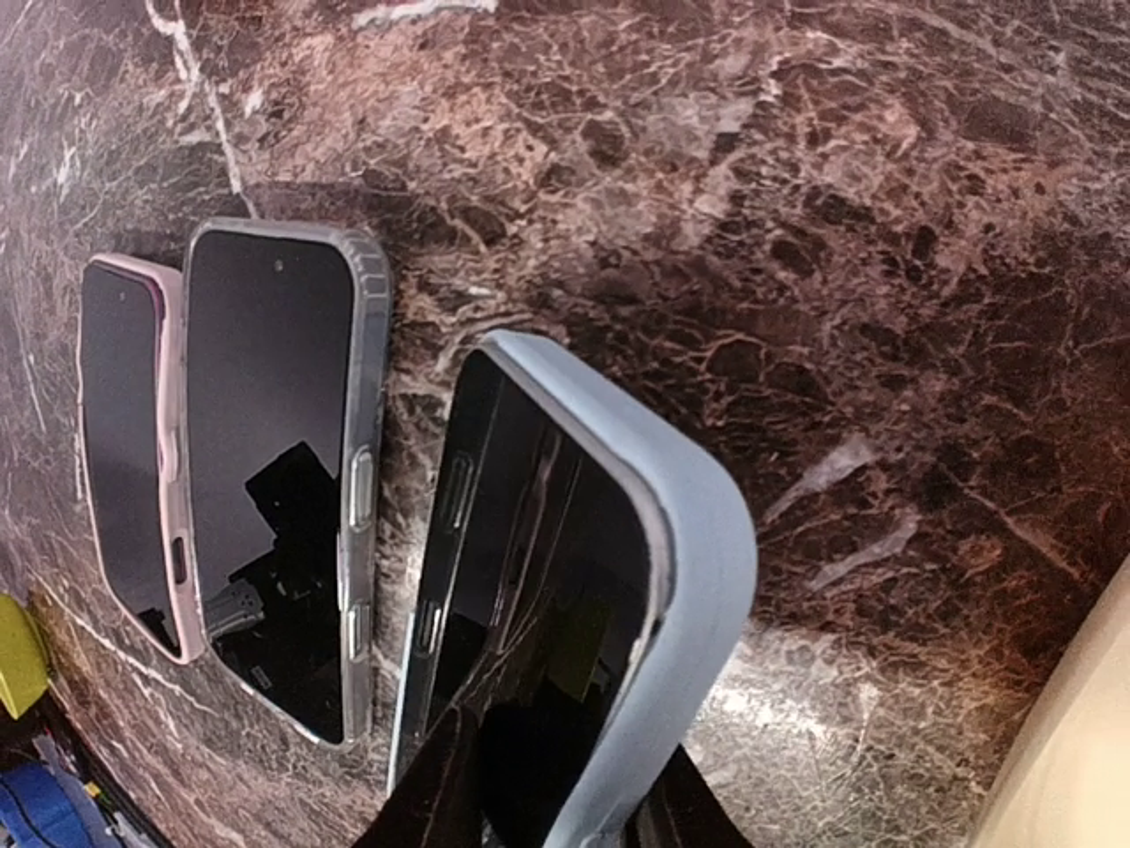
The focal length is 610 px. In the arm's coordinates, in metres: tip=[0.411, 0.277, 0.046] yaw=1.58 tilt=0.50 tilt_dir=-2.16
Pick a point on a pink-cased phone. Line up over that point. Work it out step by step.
Pink-cased phone: at (115, 442)
Going straight down, the gripper lands at: (551, 732)
Offset right in the image: about -0.183 m
Offset up in the image: about 0.032 m
Image right, in the arm's axes = (cos(yaw), sin(yaw)) = (cos(1.58), sin(1.58)) = (-0.009, 1.000)
Image up, in the arm's axes = (-sin(yaw), cos(yaw)) = (-1.000, -0.009)
Move = offset right * image right + offset up * image up = -0.183 * (-0.009, 1.000) + 0.032 * (-1.000, -0.009) = (-0.030, -0.183) m
Target = tip + move = (0.411, 0.277) + (-0.030, -0.183) = (0.381, 0.094) m
Distance to move = sqrt((-0.030)^2 + (-0.183)^2) = 0.185 m
Already lined up (within 0.02 m)? 0.185 >= 0.02, so no
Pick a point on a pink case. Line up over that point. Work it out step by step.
Pink case: at (166, 281)
Going straight down, the gripper lands at: (551, 732)
Offset right in the image: about -0.135 m
Offset up in the image: about 0.084 m
Image right, in the arm's axes = (cos(yaw), sin(yaw)) = (cos(1.58), sin(1.58)) = (-0.009, 1.000)
Image up, in the arm's axes = (-sin(yaw), cos(yaw)) = (-1.000, -0.009)
Move = offset right * image right + offset up * image up = -0.135 * (-0.009, 1.000) + 0.084 * (-1.000, -0.009) = (-0.083, -0.136) m
Target = tip + move = (0.411, 0.277) + (-0.083, -0.136) = (0.328, 0.141) m
Distance to move = sqrt((-0.083)^2 + (-0.136)^2) = 0.159 m
Already lined up (within 0.02 m)? 0.159 >= 0.02, so no
